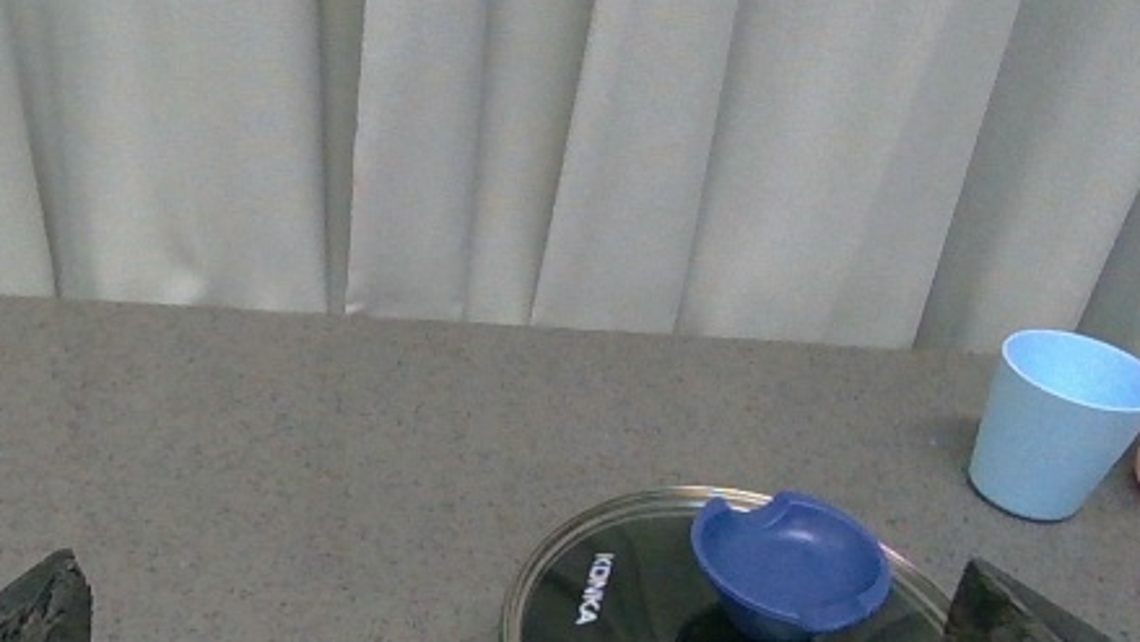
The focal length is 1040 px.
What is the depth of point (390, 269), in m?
0.678
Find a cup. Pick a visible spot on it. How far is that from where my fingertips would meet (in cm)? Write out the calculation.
Where the fingertips would meet: at (521, 590), depth ≈ 10.2 cm
Cup: at (1050, 443), depth ≈ 53.4 cm
Forward = object depth - fingertip depth = 53.4 - 10.2 = 43.2 cm
Right of the fingertips ≈ 31.9 cm
Down from the fingertips ≈ 0.3 cm
Total distance = √(forward² + right² + down²) = √(43.2² + 31.9² + 0.3²) = 53.7 cm
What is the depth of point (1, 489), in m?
0.529
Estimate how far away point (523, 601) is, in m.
0.368
